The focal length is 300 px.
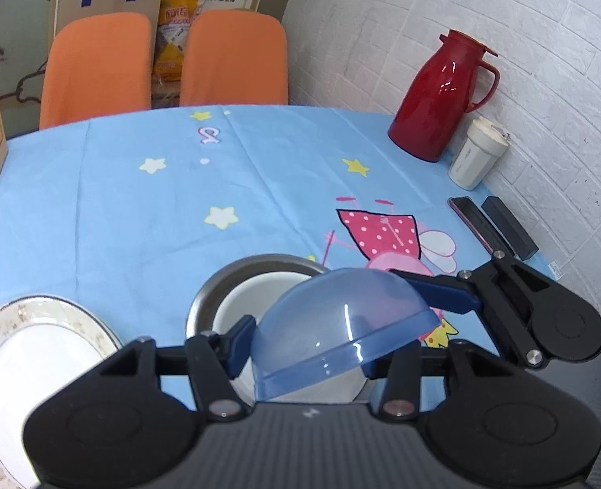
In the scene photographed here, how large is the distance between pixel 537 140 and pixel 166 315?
2.224 ft

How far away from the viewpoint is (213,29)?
0.73 m

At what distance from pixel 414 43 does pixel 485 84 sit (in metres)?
0.25

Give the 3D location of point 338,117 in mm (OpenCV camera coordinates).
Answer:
(82, -278, 608)

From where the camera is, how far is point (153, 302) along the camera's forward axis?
23.8 centimetres

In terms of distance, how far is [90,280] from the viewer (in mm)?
228

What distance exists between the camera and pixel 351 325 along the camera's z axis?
0.10m

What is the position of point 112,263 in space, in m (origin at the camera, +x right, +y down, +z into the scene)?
(-0.184, 0.017, 0.248)

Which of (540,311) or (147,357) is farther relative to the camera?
(540,311)

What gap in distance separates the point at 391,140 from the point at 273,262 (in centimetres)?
49.4

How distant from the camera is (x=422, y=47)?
1.974 feet

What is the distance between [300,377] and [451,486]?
0.06 metres

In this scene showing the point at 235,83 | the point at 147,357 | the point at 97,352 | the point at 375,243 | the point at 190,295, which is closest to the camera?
the point at 147,357

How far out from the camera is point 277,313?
4.60 inches

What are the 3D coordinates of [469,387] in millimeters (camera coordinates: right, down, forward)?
(43, 36, 60)

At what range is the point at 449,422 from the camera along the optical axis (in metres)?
0.05

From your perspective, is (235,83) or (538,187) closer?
(538,187)

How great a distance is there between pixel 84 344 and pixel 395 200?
0.44m

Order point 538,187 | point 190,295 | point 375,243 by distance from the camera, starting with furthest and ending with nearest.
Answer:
point 538,187, point 375,243, point 190,295

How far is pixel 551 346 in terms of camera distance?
0.275ft

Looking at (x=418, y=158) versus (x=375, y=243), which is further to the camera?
(x=418, y=158)

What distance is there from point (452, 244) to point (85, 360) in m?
0.47

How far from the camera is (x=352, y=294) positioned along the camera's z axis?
10.5cm
